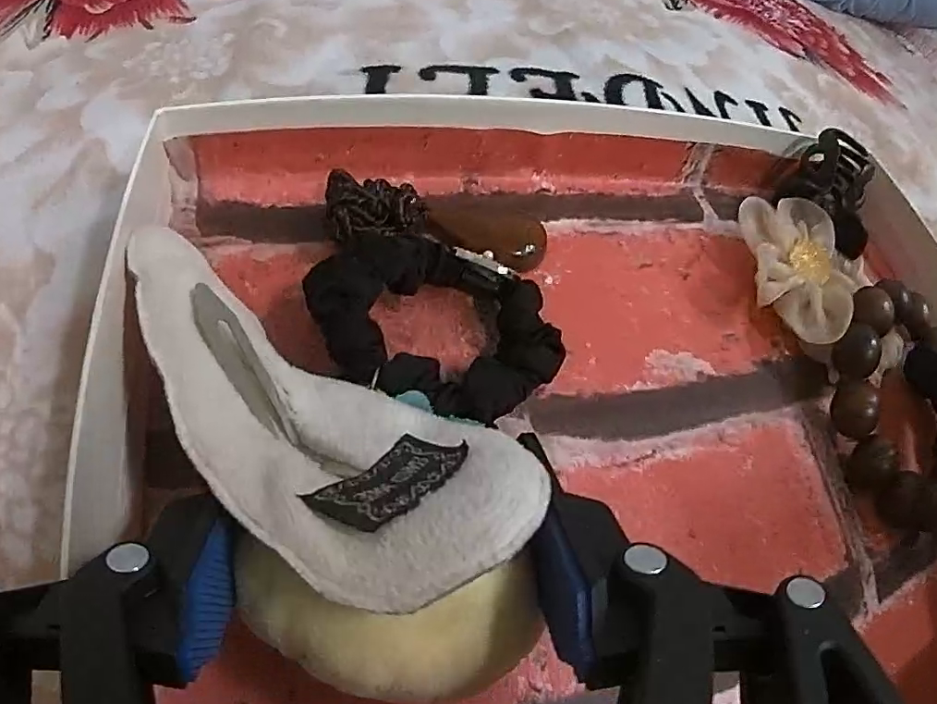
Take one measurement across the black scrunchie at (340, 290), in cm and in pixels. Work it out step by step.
Real span ≈ 7.1 cm
Edges: (306, 276), (555, 374)
Span in pixels = sqrt((555 - 306)^2 + (374 - 276)^2) = 268 px
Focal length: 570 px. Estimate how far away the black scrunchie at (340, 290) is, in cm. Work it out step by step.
Distance from the camera = focal length * real span / span in pixels = 570 * 7.1 / 268 = 15.1 cm
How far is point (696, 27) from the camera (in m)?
0.33
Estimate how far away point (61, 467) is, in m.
0.13
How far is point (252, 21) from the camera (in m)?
0.28
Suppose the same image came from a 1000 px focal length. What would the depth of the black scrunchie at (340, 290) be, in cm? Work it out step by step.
Distance from the camera = focal length * real span / span in pixels = 1000 * 7.1 / 268 = 26.5 cm
